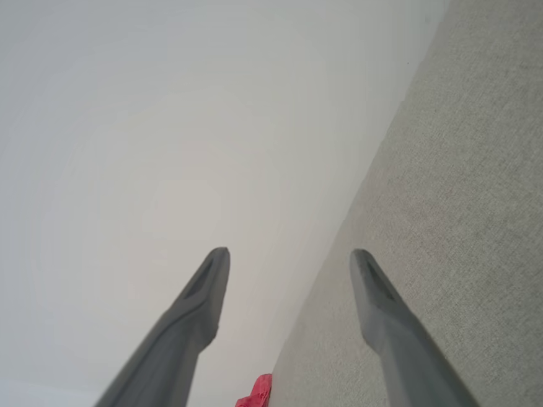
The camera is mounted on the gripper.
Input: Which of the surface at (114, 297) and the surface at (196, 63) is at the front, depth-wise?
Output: Should be the surface at (196, 63).
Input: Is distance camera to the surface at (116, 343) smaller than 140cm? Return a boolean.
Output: true
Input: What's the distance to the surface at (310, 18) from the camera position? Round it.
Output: It's about 49cm away.
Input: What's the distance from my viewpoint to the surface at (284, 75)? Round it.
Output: The surface at (284, 75) sits about 53cm away.
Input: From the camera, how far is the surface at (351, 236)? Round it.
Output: I'd say 39cm.
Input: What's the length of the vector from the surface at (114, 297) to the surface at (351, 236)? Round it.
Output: They're about 61cm apart.
